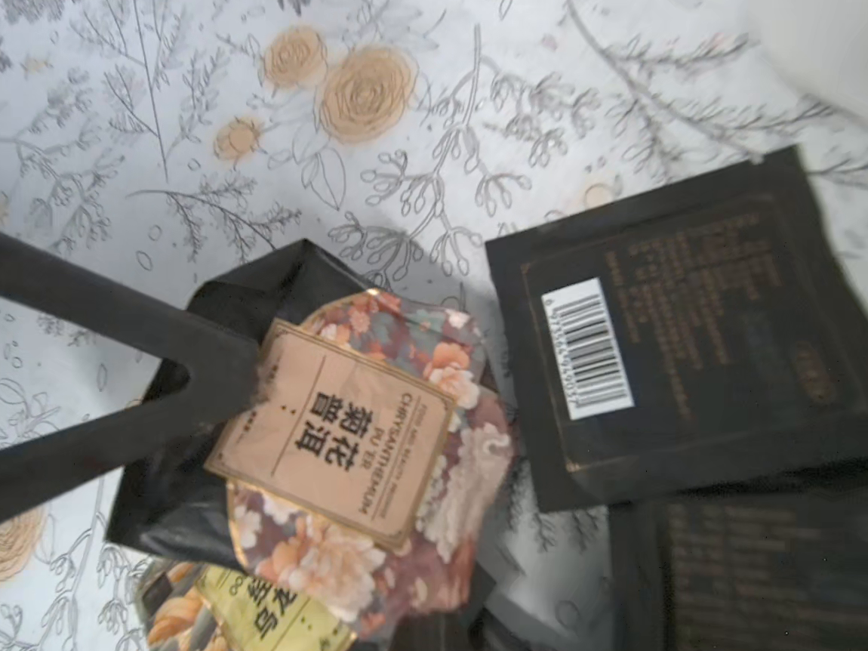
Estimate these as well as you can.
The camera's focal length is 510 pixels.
| grip width for the tan label | 4.7 cm |
| the tan label camera distance | 12.4 cm |
